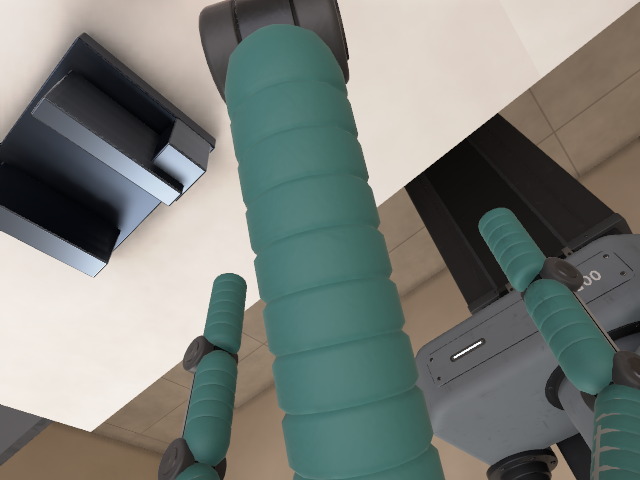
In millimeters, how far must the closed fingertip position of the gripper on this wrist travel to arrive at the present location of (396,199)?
1472

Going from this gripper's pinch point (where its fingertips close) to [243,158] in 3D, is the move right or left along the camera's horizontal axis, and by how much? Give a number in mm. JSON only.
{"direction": "left", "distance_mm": 17}

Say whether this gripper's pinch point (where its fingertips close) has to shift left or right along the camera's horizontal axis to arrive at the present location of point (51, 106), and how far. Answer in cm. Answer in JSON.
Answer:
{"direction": "left", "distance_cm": 20.4}

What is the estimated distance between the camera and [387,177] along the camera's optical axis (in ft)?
1.59

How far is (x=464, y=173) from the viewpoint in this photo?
35.27 inches

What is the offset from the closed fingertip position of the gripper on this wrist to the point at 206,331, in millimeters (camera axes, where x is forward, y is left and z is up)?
(0, 55, -58)

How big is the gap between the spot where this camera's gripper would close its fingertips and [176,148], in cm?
23.0

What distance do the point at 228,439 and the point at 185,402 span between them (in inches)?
92.34

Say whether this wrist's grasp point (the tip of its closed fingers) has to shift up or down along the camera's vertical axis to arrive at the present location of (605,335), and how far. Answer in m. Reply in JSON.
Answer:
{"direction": "down", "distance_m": 0.051}

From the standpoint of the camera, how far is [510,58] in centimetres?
41.9

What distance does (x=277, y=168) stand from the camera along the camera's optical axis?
4.7cm

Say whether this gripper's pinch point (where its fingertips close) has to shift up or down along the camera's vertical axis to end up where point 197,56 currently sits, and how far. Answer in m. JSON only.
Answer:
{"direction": "up", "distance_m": 0.143}

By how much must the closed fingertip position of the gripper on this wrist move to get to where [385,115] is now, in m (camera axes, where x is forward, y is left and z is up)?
(0.265, -0.059, 0.107)

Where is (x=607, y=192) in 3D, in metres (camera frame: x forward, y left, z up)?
(1.543, -1.038, 0.171)

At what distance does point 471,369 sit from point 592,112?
144.6 cm

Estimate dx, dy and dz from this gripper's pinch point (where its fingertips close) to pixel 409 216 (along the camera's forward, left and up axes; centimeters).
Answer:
(149.7, -34.2, 7.1)

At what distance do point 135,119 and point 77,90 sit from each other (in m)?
0.05

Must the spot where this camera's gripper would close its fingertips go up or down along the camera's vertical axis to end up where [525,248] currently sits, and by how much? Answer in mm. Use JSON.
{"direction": "down", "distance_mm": 24}

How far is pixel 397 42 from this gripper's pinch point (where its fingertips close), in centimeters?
28.2

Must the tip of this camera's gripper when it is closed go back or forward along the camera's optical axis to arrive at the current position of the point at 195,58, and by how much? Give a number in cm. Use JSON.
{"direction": "forward", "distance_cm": 20.8}
